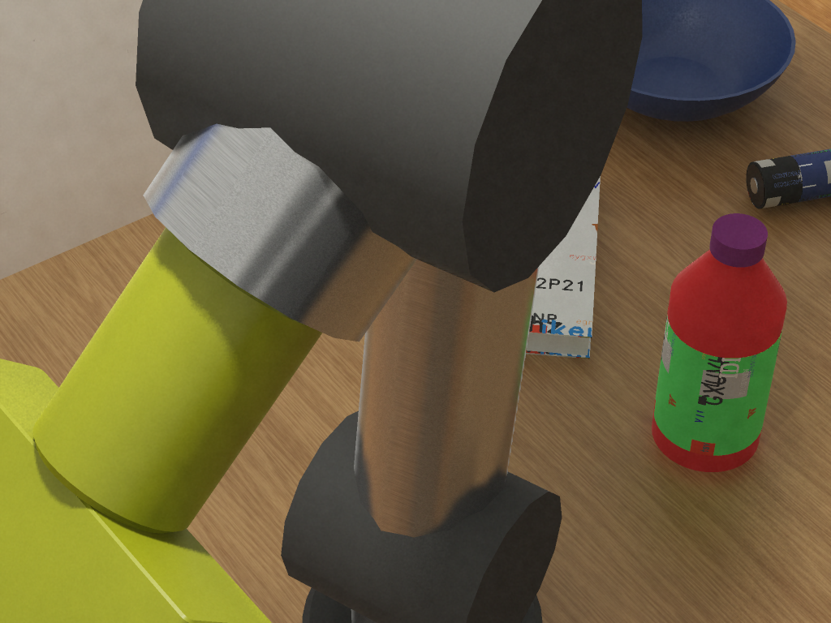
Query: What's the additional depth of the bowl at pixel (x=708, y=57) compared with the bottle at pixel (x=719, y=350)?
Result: Roughly 1.2 ft
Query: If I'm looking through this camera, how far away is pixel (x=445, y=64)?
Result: Roughly 1.4 ft
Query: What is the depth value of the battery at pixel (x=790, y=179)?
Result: Roughly 3.9 ft
